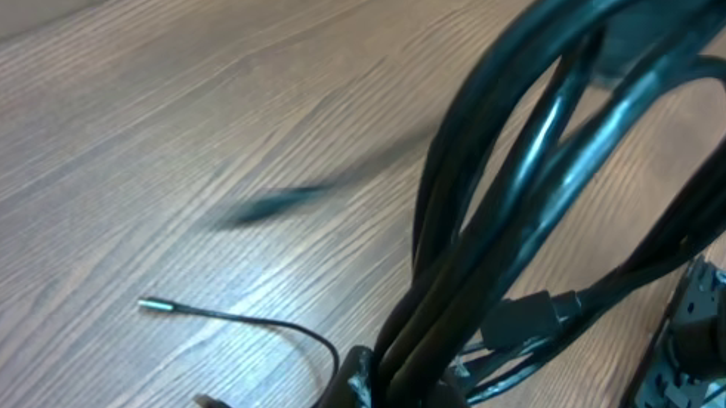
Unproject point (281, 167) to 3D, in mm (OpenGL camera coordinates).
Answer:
(-88, 40, -540)

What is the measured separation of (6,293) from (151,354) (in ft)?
0.427

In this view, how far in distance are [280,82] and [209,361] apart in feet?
1.075

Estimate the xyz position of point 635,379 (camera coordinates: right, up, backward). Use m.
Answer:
(0.303, -0.196, -0.508)

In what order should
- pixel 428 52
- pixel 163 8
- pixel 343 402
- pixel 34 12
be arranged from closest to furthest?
pixel 343 402 → pixel 34 12 → pixel 163 8 → pixel 428 52

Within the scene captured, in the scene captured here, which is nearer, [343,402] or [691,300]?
[343,402]

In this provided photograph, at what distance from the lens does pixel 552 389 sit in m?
0.491

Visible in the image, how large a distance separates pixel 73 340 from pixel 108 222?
110mm

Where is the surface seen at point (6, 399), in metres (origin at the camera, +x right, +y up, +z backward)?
(-0.277, -0.153, -0.399)

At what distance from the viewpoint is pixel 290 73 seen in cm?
60.1

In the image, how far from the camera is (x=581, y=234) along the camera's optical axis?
23.18 inches

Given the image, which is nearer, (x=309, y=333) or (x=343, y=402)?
(x=343, y=402)

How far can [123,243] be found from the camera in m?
0.470

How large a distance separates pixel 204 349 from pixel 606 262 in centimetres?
47.1

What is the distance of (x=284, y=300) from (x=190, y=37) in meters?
0.342

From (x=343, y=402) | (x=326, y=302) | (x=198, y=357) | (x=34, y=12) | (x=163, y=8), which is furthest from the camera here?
(x=163, y=8)

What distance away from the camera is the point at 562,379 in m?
0.499

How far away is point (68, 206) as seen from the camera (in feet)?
1.559

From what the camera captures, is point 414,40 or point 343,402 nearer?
point 343,402

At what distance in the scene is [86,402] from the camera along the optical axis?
40.8cm

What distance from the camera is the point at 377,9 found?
68.7 cm

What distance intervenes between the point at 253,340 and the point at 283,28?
39.5cm

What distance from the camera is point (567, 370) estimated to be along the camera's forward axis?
50.4 cm
